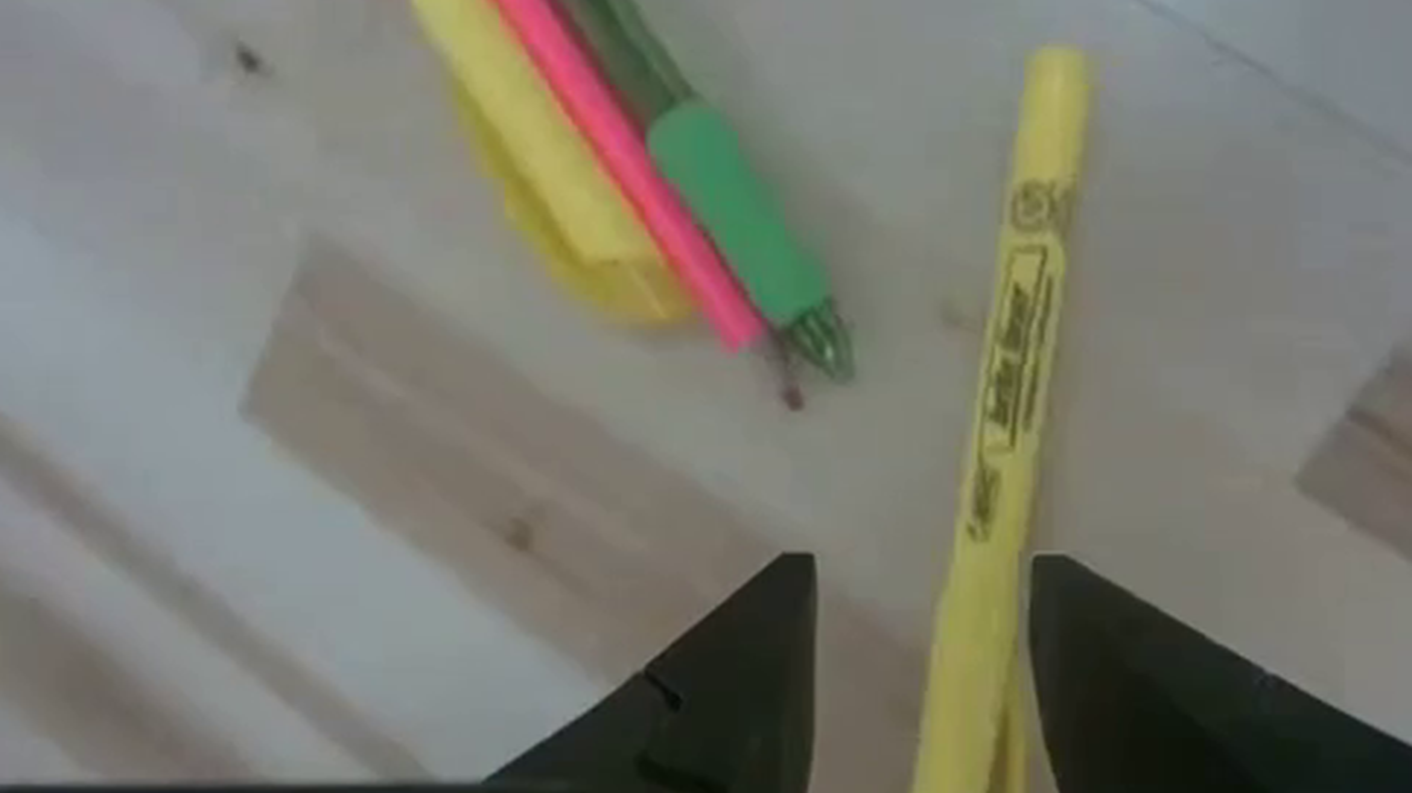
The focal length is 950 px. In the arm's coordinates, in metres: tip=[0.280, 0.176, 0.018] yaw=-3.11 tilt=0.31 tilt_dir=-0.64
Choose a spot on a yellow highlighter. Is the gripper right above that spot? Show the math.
Yellow highlighter: at (1022, 336)
Spot straight below the gripper: (953, 522)
Offset right in the image: about 0.009 m
Offset up in the image: about 0.027 m
Image right, in the arm's axes = (cos(yaw), sin(yaw)) = (cos(-3.11), sin(-3.11)) = (-1.000, -0.032)
Image up, in the arm's axes = (-sin(yaw), cos(yaw)) = (0.032, -1.000)
Move = offset right * image right + offset up * image up = 0.009 * (-1.000, -0.032) + 0.027 * (0.032, -1.000) = (-0.008, -0.027) m
Target = tip + move = (0.280, 0.176) + (-0.008, -0.027) = (0.272, 0.149) m
Length of the move = sqrt((-0.008)^2 + (-0.027)^2) = 0.028 m
Lined up (within 0.02 m)? 0.028 >= 0.02, so no
